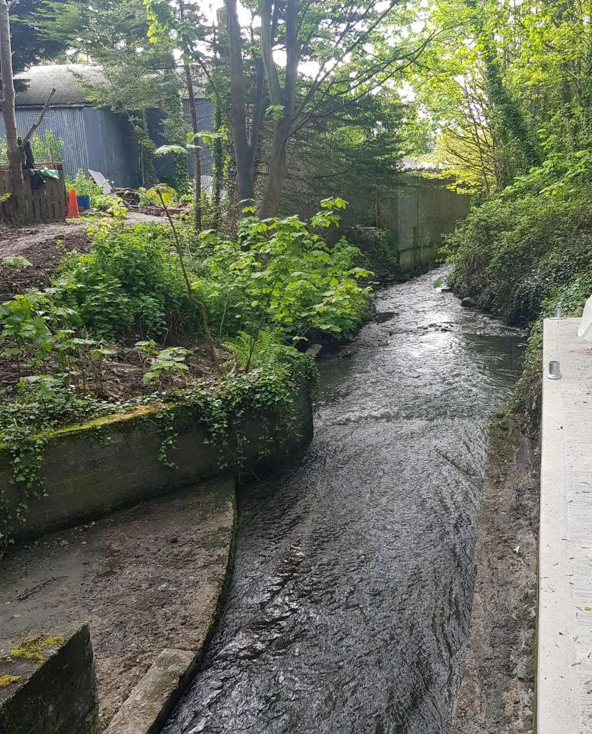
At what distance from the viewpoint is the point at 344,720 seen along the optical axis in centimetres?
321

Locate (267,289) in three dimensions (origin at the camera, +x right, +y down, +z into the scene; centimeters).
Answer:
(-34, -95, 692)

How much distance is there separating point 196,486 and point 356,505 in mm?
1614

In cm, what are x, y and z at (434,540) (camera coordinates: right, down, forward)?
(120, 150, 489)

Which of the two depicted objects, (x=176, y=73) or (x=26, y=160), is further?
(x=176, y=73)

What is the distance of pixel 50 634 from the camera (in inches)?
94.3

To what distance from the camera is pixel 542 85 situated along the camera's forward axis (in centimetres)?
1614

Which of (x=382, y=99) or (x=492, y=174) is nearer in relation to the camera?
(x=382, y=99)

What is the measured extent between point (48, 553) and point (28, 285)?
453cm

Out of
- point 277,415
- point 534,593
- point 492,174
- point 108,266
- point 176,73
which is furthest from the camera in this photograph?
point 492,174

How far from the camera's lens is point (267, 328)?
8.33 m

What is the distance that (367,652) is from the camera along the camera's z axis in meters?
3.69

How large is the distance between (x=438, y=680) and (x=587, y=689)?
1.33 metres

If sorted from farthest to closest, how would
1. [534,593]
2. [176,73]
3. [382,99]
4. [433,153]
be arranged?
1. [433,153]
2. [176,73]
3. [382,99]
4. [534,593]

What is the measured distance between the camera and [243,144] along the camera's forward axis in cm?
1203

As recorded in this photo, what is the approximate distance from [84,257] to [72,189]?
912 centimetres

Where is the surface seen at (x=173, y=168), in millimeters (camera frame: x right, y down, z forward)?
(-5564, -9039, 25688)

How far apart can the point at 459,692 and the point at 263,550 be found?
203 cm

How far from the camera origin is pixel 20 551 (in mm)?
4570

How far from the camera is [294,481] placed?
6184 mm

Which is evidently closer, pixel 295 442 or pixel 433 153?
pixel 295 442

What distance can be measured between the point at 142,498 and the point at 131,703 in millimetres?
2337

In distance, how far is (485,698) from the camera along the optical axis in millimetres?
3172
